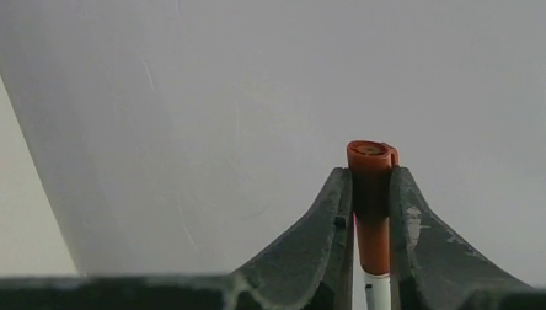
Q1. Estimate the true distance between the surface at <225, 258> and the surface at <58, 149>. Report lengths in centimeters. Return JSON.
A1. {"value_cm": 29.6}

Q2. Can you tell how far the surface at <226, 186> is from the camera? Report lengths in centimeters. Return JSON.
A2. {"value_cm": 82.9}

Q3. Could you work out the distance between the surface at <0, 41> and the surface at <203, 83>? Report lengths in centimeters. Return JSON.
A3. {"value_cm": 30.5}

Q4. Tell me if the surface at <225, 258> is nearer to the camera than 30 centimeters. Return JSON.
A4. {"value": false}

